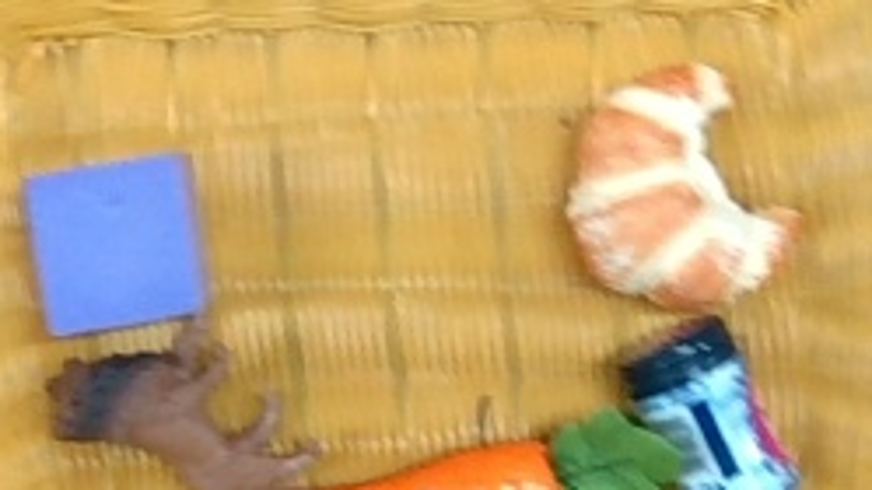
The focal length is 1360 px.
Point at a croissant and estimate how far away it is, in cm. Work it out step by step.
Position in the image: (660, 225)
Opposite edges: (614, 95), (725, 301)
Size in the image = sqrt((725 - 614)**2 + (301 - 95)**2) = 234 px
Physical size ~ 9.2 cm
Distance = focal length * physical size / size in the image = 1360 * 9.2 / 234 = 53.5 cm
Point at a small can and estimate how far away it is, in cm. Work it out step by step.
Position in the image: (691, 393)
Opposite edges: (677, 443), (758, 403)
Size in the image = sqrt((758 - 677)**2 + (443 - 403)**2) = 90 px
Physical size ~ 3.6 cm
Distance = focal length * physical size / size in the image = 1360 * 3.6 / 90 = 54.4 cm
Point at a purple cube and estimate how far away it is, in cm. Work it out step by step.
Position in the image: (110, 225)
Opposite edges: (32, 256), (198, 233)
Size in the image = sqrt((198 - 32)**2 + (256 - 233)**2) = 168 px
Physical size ~ 6.4 cm
Distance = focal length * physical size / size in the image = 1360 * 6.4 / 168 = 51.8 cm
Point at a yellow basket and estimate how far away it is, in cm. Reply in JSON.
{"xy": [372, 78], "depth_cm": 56.3}
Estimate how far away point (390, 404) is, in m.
0.58
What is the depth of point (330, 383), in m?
0.58
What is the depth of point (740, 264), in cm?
53.2
